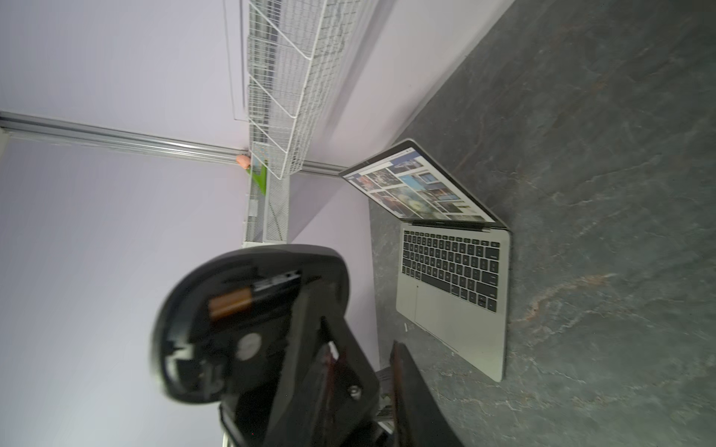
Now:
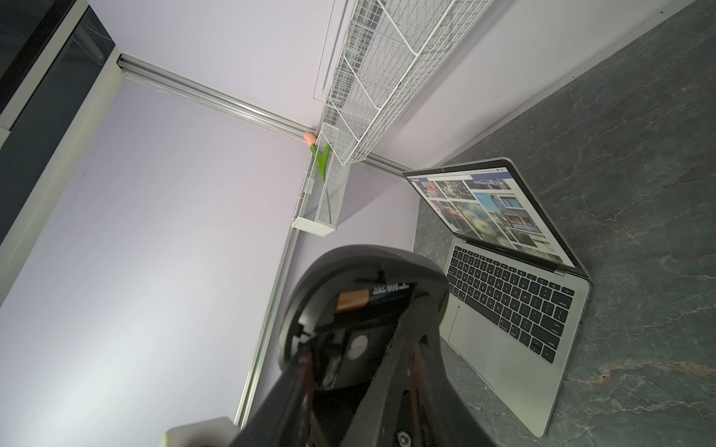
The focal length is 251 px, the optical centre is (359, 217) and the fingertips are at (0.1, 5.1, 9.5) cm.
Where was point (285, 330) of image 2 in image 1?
[157, 352]
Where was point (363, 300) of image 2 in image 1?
[245, 300]
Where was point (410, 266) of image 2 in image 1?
[291, 256]
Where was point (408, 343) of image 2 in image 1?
[305, 329]
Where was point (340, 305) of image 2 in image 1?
[214, 311]
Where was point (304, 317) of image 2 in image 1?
[173, 333]
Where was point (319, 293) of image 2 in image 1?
[186, 305]
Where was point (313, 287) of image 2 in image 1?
[176, 300]
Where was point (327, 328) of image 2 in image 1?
[205, 337]
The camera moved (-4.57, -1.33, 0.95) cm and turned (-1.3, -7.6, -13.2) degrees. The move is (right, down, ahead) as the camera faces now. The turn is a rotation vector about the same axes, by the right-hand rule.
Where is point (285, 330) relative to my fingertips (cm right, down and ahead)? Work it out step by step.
Same point in image 1: (157, 352)
Lens distortion: small
With the camera's turn undone = (157, 352) rotated by (1.3, 7.6, 13.2) degrees = (187, 292)
Shift in x = 187 − 285 = -98 px
Pixels from centre = 187 − 359 = -172 px
Depth = (focal length × move right − pixels from centre × move ahead) / shift = (251 × (-4.57) − (-172) × 0.95) / (-98) = (-1147.07 − (-163.4)) / (-98) = -983.67 / (-98) = 10.0 cm
Right of the camera ≈ -3.0 cm
Down from the camera ≈ 4.3 cm
From the fingertips = (right, down, depth) − fingertips = (-3.0, 4.3, 10.0) − (0.1, 5.1, 9.5) = (-3.1, -0.8, 0.5) cm
Would the fingertips close on that exact spot? maybe
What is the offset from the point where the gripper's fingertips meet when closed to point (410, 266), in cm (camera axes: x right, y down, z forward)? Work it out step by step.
Same point in image 1: (291, 256)
Lens distortion: small
With the camera's turn undone = (291, 256) rotated by (1.3, 7.6, 13.2) degrees = (319, 237)
Shift in x = 319 − 410 = -91 px
Pixels from centre = 319 − 359 = -40 px
Depth = (focal length × move right − pixels from centre × move ahead) / shift = (251 × (-4.57) − (-40) × 0.95) / (-91) = (-1147.07 − (-38)) / (-91) = -1109.07 / (-91) = 12.2 cm
Right of the camera ≈ 2.4 cm
Down from the camera ≈ 2.2 cm
From the fingertips = (right, down, depth) − fingertips = (2.4, 2.2, 12.2) − (0.1, 5.1, 9.5) = (2.3, -2.9, 2.7) cm
Would the fingertips close on that exact spot? no
